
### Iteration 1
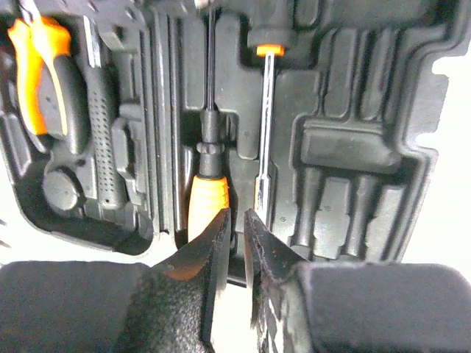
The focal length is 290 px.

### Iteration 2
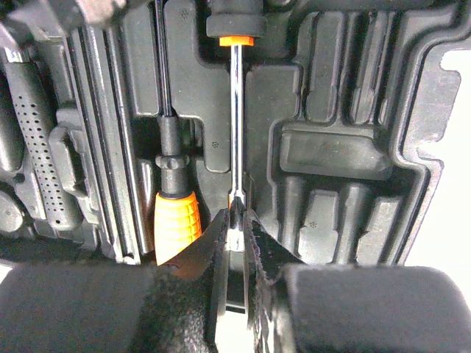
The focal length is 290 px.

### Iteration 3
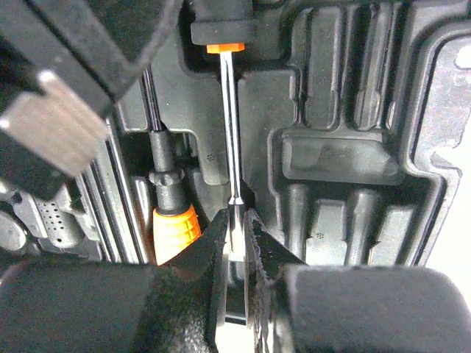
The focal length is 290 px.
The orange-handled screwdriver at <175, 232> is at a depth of 13.6cm.
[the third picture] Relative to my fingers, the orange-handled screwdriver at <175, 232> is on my left.
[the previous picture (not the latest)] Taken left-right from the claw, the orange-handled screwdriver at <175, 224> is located 3.2cm to the left.
